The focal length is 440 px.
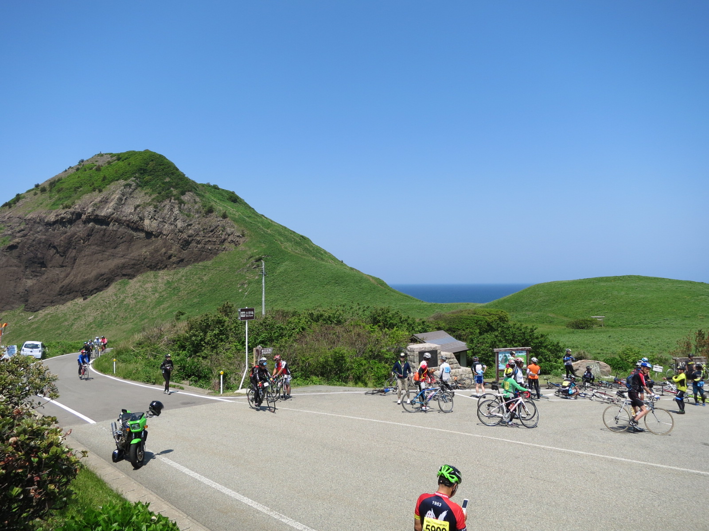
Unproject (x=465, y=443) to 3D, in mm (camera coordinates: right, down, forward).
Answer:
(2755, 4433, 11062)

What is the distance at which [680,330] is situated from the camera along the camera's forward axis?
53656 mm

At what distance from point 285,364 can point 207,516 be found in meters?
10.1

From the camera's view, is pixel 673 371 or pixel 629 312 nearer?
pixel 673 371

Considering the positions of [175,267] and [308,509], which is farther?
[175,267]

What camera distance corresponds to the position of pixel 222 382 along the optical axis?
18.8 meters

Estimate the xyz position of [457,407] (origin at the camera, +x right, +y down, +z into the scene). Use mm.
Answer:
(3689, 5102, 15898)

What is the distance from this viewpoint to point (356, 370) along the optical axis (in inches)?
896

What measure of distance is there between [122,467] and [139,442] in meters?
0.67

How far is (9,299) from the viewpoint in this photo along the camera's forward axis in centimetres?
7438

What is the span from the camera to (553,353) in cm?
3100

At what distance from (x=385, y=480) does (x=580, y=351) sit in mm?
31000

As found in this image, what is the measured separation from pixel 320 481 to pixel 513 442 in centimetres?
550

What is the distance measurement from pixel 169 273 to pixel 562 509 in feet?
262

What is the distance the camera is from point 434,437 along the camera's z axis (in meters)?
11.6

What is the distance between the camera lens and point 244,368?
21.6 metres

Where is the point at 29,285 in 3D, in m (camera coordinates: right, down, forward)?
(-55.50, 3.37, 75.81)

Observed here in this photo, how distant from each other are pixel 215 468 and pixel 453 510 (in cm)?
642

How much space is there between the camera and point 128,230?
262ft

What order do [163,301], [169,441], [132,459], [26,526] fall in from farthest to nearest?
[163,301] → [169,441] → [132,459] → [26,526]

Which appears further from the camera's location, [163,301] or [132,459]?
[163,301]

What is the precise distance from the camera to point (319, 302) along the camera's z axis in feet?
217

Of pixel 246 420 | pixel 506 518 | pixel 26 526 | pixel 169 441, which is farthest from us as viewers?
pixel 246 420
